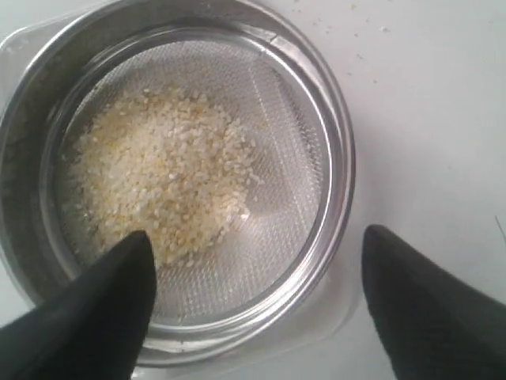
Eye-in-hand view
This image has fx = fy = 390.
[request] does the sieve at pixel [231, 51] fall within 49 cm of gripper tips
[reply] Yes.
